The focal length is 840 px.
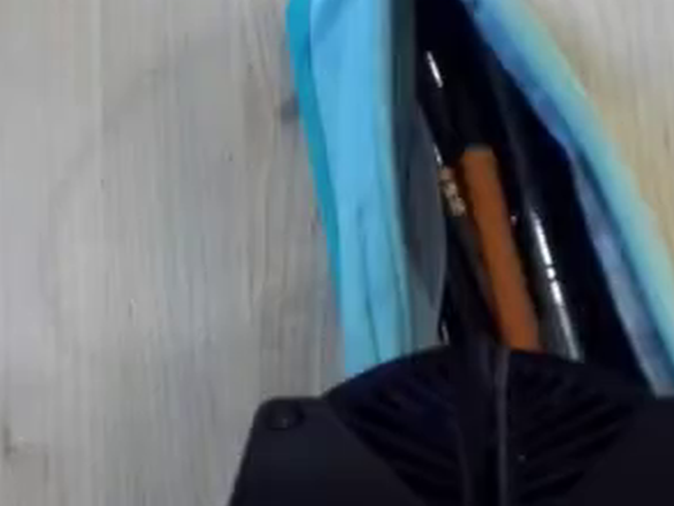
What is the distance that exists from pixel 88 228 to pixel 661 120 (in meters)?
0.198

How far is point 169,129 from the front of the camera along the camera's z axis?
0.971 feet

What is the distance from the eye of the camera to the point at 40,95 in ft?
0.985

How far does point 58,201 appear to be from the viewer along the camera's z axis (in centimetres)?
29.2

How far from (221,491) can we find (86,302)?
74 mm

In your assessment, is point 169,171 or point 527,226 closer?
point 527,226

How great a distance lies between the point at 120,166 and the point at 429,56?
0.113 m

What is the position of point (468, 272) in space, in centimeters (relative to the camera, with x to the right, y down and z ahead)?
(3.8, 0.6, 24.1)

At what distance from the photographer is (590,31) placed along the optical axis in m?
0.298

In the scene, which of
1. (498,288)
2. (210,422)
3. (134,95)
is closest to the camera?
(498,288)

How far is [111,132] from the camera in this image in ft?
0.973

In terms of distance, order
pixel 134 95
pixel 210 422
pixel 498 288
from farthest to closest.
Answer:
pixel 134 95
pixel 210 422
pixel 498 288

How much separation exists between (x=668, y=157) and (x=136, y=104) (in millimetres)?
183

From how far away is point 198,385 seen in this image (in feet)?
0.911

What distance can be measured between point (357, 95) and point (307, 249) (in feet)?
0.230

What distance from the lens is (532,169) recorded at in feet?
0.774

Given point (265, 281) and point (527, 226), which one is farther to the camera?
point (265, 281)

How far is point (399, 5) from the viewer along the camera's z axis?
0.230m

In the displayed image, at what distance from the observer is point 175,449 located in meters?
0.274

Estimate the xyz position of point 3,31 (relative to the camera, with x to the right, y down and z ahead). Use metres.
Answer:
(-0.108, -0.073, 0.305)

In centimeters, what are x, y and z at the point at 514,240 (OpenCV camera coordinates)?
(5.1, -0.4, 23.9)

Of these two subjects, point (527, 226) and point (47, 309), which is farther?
point (47, 309)

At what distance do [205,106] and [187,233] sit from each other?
0.044 m
